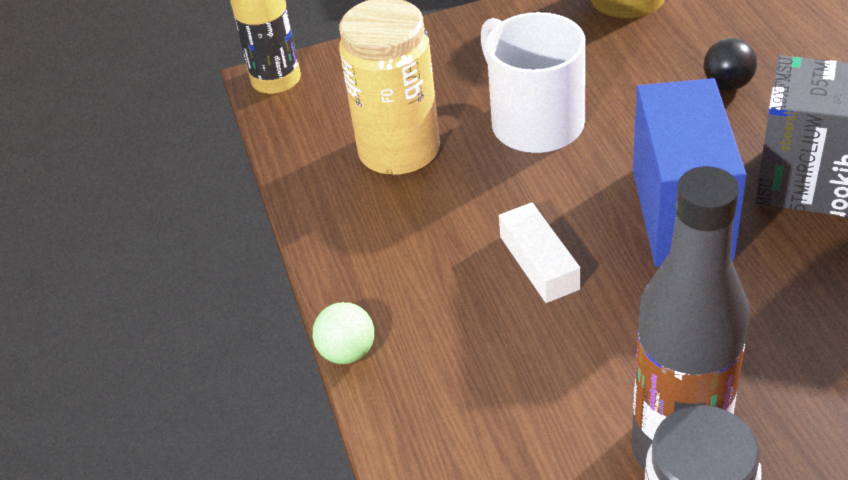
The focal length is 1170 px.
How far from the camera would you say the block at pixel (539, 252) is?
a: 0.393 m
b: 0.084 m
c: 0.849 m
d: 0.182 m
c
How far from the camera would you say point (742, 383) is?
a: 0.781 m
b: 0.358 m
a
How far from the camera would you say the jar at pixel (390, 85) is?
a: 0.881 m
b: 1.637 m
a
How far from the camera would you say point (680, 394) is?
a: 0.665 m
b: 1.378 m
a
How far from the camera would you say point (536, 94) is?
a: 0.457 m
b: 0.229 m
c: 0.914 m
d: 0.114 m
c
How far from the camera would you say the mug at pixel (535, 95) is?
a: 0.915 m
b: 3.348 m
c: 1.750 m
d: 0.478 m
a
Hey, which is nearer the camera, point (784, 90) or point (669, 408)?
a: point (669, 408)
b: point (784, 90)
a
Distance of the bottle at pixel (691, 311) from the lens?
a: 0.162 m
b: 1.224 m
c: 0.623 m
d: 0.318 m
c
